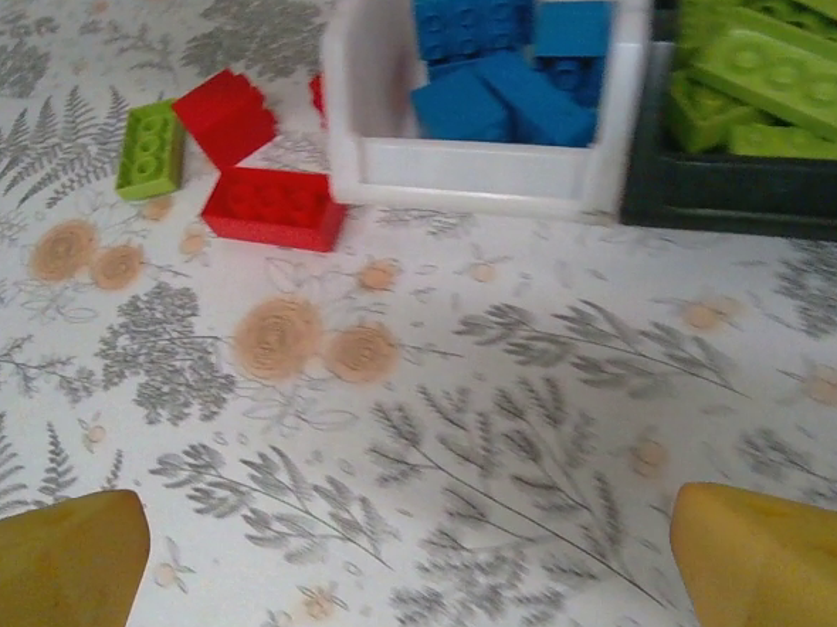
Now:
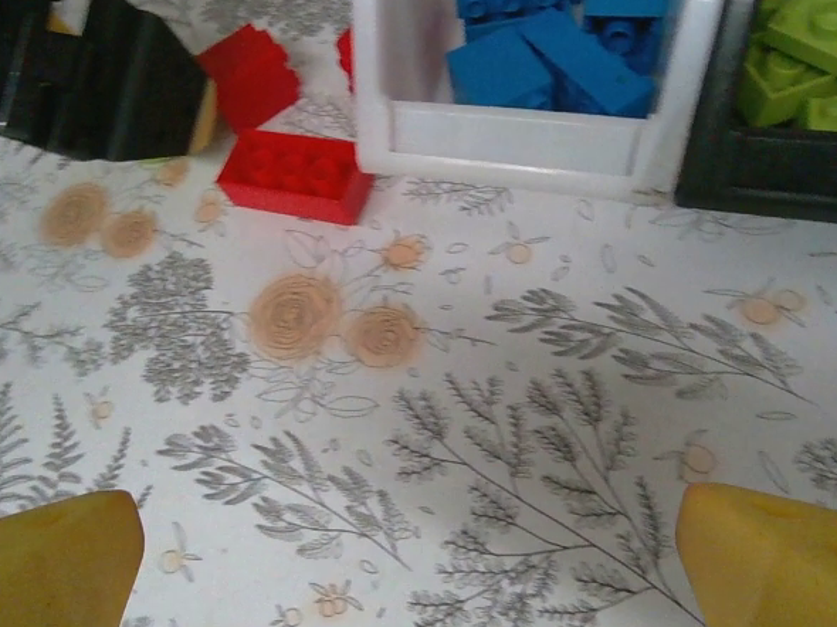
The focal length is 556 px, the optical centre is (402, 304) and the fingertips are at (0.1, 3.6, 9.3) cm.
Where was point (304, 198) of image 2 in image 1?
[283, 228]
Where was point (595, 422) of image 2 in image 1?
[556, 423]
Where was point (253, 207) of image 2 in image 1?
[235, 238]
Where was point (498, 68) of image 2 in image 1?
[458, 105]
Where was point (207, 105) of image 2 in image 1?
[190, 144]
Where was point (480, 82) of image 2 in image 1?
[442, 118]
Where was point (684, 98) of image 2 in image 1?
[620, 129]
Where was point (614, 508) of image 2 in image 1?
[577, 502]
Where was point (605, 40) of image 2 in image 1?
[553, 77]
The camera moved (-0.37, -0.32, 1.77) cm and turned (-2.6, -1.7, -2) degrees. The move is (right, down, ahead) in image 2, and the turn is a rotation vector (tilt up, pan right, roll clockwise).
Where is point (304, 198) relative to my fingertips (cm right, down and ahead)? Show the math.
Match in image 1: (283, 228)
Lens distortion: small
Corrected for the turn = (283, 228) rotated by (2.6, 1.7, 2) degrees = (302, 199)
Disparity in x = 302 - 304 = -2 px, too small to triangulate
Depth ≈ 23.6 cm
Right of the camera = (x - centre x) · depth / focal length = (304 - 402) · 23.6 / 556 = -4.2 cm
Down from the camera = (y - centre y) · depth / focal length = (198 - 304) · 23.6 / 556 = -4.5 cm
Offset = (right, down, depth) - fingertips = (-4.2, -4.5, 23.6) - (0.1, 3.6, 9.3) = (-4.3, -8.1, 14.3) cm
Between the fingers? no
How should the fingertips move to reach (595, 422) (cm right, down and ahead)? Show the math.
Match in image 1: (556, 423)
Lens distortion: small
Corrected for the turn = (556, 423) rotated by (2.6, 1.7, 2) degrees = (569, 403)
Disparity in x = 569 - 595 = -26 px
Pixels from centre = 569 - 402 = 167 px
Depth = (focal length · move right - pixels from centre · move ahead) / disparity = (556 · (-0.37) - 167 · 1.77) / (-26) = (-205.72 - 295.59) / (-26) = -501.31 / (-26) = 19.3 cm
Right of the camera = (x - centre x) · depth / focal length = (595 - 402) · 19.3 / 556 = 6.7 cm
Down from the camera = (y - centre y) · depth / focal length = (422 - 304) · 19.3 / 556 = 4.1 cm
Offset = (right, down, depth) - fingertips = (6.7, 4.1, 19.3) - (0.1, 3.6, 9.3) = (6.6, 0.5, 10.0) cm
Between the fingers? no
